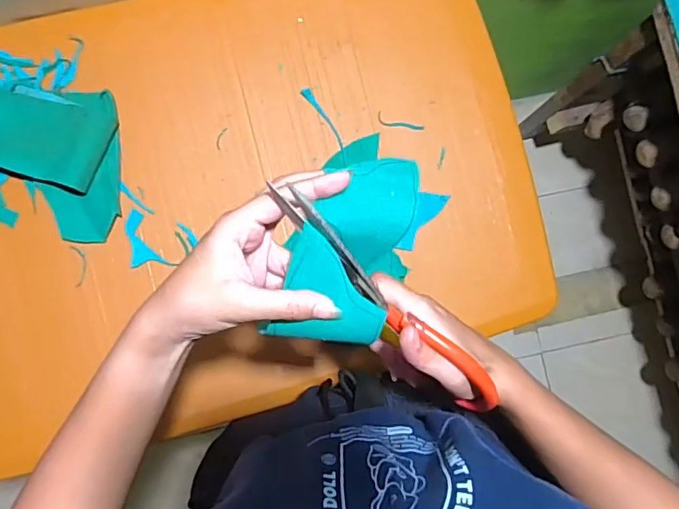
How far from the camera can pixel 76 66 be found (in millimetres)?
582

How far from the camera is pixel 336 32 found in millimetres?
605

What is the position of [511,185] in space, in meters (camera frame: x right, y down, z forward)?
(0.206, -0.083, 0.612)

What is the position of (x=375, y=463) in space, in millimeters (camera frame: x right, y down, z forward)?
(21, 121, 298)

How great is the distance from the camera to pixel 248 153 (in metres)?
0.587

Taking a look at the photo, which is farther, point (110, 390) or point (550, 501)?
point (110, 390)

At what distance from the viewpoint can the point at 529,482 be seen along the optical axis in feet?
0.864

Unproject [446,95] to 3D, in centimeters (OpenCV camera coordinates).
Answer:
(12.8, -19.0, 61.2)

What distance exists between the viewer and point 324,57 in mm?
605

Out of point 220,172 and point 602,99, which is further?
point 602,99

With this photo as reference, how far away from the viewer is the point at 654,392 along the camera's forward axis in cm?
132.0

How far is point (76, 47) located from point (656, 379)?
1.430 meters

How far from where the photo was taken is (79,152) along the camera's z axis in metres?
0.556

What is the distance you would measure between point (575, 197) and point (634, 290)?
276mm

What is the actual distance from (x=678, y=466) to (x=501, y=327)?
1073mm

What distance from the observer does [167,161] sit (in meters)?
0.577

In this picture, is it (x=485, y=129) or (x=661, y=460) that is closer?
(x=485, y=129)

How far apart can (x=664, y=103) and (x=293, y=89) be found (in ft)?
2.087

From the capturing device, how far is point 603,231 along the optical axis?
1.311 m

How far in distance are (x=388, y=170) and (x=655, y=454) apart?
4.623 ft

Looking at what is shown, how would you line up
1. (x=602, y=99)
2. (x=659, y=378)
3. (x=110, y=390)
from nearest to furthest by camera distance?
(x=110, y=390), (x=602, y=99), (x=659, y=378)

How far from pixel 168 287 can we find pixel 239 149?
1.037ft

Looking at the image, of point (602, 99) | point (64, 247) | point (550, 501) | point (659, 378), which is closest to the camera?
point (550, 501)
